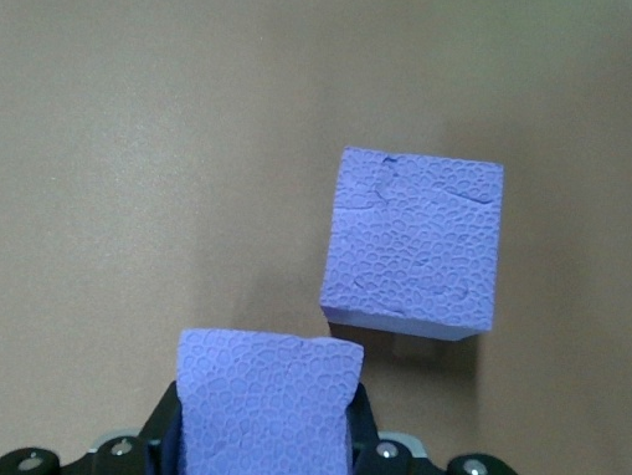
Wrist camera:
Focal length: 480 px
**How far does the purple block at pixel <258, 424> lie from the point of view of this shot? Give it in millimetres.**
137 millimetres

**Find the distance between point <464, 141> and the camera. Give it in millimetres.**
257 millimetres

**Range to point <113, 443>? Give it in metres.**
0.114 metres

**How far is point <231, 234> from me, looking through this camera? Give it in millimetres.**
230 millimetres

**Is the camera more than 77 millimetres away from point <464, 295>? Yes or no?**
Yes

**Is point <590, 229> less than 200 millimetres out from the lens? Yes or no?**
No

